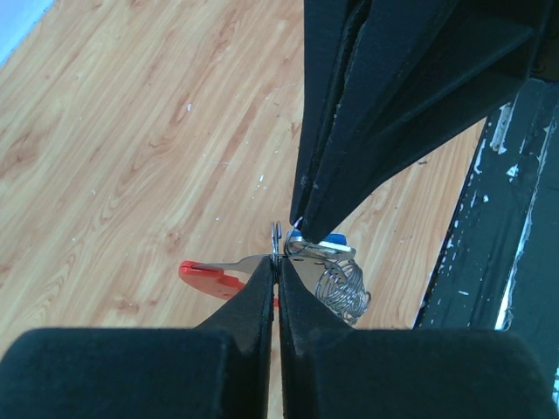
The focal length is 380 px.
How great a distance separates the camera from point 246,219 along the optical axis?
430 millimetres

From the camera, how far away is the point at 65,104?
545 mm

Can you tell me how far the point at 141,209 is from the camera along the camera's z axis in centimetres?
45.7

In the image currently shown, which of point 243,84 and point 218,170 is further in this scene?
point 243,84

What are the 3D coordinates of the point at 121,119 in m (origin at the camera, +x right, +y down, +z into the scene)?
(-0.217, -0.124, 0.516)

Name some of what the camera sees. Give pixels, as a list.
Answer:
- keyring (277, 236)
- blue-headed key (334, 239)

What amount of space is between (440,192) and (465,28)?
336mm

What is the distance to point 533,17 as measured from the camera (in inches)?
3.48

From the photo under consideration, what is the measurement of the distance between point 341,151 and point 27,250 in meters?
0.498

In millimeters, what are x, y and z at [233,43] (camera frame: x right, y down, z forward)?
(-66, -236, 536)

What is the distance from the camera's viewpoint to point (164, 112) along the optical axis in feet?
1.669

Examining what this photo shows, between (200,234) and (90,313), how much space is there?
0.151 metres

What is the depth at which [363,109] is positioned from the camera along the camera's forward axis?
0.085m

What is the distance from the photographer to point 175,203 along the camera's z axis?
45.2 centimetres

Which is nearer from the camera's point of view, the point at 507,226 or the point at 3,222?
the point at 507,226

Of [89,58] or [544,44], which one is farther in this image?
[89,58]

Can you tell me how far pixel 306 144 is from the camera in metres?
0.101

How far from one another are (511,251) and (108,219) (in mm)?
448
